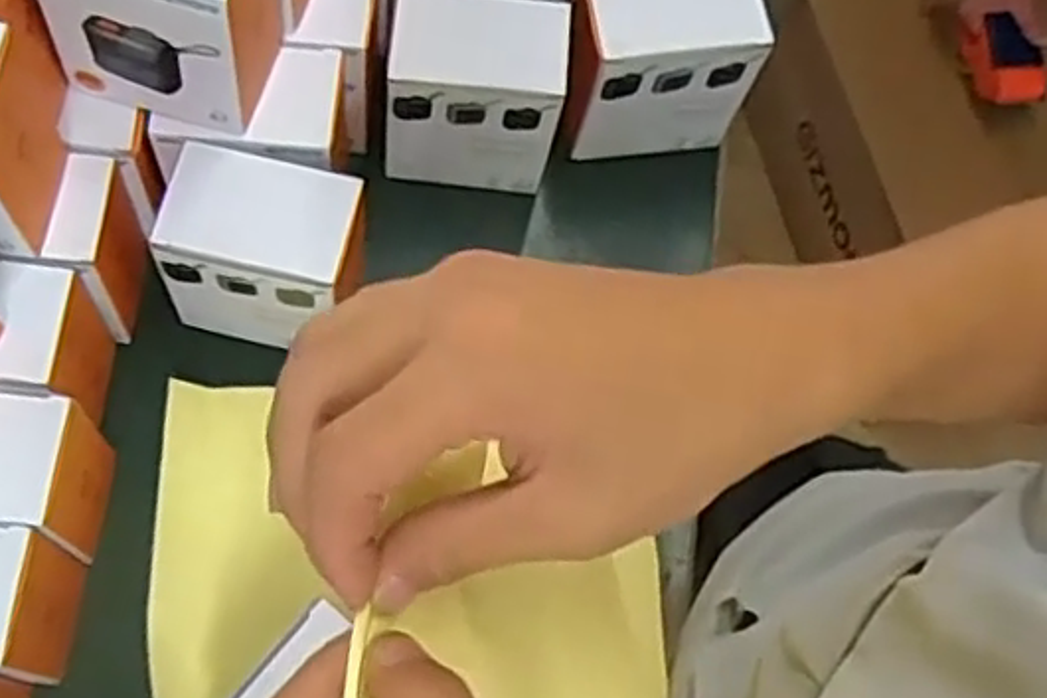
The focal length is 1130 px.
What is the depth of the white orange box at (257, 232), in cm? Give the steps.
Edge pixels: (154, 226), (361, 273)
Physical span ≈ 11.9 cm
Span in the image = √((361 − 154)² + (273 − 226)²) = 212 px
Depth = focal length × physical span / span in the image = 1130 × 11.9 / 212 = 63.4 cm
